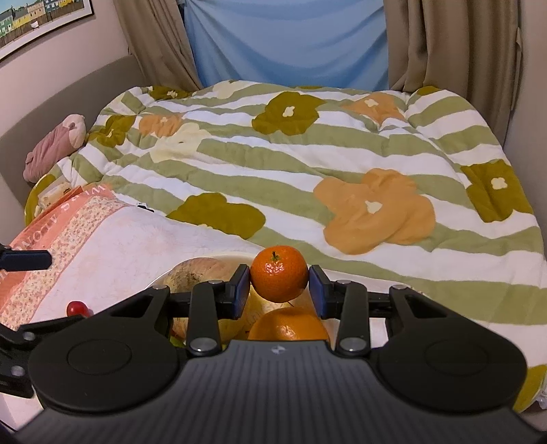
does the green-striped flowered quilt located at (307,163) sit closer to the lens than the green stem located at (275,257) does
no
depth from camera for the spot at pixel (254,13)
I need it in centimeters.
107.0 centimeters
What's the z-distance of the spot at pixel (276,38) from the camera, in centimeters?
114.4 centimeters
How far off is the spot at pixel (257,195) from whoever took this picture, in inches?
24.0 inches
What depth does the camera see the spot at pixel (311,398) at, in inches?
1.6 inches
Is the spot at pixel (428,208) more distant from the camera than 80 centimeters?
no
